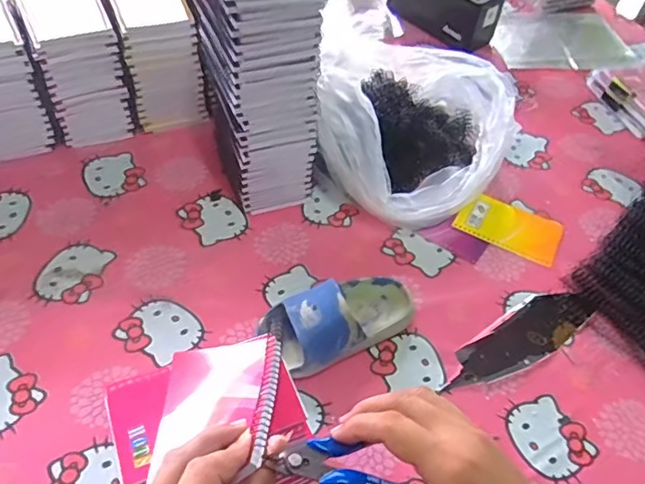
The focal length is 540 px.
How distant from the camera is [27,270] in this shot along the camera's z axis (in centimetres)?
60.5

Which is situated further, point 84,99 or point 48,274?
point 84,99

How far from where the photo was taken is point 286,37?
0.527 meters

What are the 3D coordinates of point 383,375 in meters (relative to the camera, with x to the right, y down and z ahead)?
(0.063, 0.139, 0.547)

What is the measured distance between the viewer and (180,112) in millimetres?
765

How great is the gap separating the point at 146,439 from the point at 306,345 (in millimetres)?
191

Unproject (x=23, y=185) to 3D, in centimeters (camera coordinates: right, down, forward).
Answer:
(-37.6, -7.1, 68.6)

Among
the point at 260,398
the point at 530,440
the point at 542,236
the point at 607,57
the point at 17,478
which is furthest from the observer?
the point at 607,57

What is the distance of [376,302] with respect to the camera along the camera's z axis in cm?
58.9

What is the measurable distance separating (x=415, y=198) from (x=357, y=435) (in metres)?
0.413

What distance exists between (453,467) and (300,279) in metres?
0.369

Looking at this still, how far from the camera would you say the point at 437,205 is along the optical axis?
2.153ft

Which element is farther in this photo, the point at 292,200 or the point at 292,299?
the point at 292,200

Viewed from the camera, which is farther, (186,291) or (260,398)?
(186,291)

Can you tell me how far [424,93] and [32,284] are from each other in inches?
22.55

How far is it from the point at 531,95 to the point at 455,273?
411 millimetres

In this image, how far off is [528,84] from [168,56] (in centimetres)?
57.3

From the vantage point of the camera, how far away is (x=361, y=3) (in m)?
1.092

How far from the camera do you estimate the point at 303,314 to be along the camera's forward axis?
53.5 centimetres

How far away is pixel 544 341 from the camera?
0.588 m

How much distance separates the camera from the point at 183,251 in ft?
2.088

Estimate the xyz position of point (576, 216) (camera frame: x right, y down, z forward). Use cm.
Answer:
(33.9, -3.3, 71.2)

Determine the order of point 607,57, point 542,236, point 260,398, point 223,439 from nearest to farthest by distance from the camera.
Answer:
point 223,439, point 260,398, point 542,236, point 607,57
